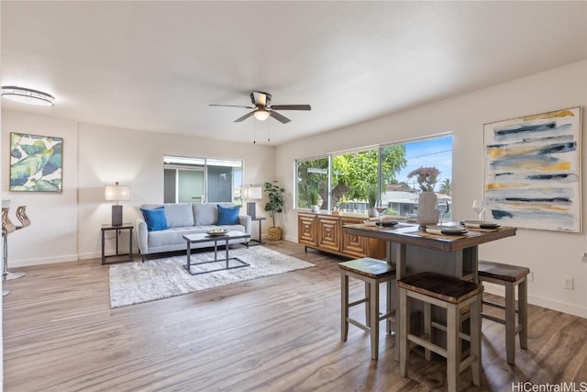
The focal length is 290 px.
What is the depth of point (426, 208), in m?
2.064
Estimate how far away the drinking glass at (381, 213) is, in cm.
262.5
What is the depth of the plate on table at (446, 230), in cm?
193.5
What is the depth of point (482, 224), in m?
2.282
